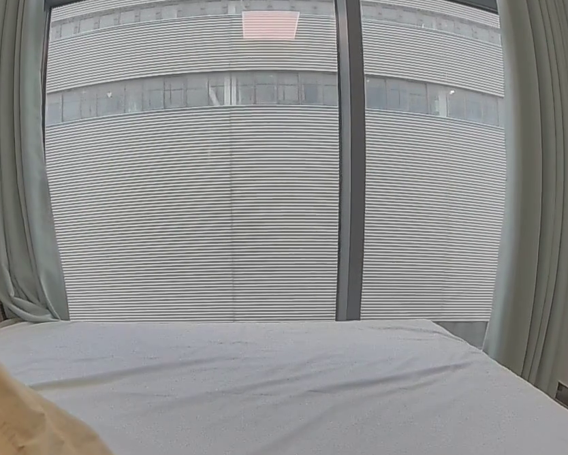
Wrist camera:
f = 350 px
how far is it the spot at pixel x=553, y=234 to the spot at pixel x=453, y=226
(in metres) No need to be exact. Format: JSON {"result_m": 0.5}
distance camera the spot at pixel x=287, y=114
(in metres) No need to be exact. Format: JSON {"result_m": 1.6}
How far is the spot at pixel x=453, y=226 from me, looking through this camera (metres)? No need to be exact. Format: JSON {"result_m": 1.6}
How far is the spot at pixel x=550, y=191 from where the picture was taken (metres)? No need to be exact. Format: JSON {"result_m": 1.4}
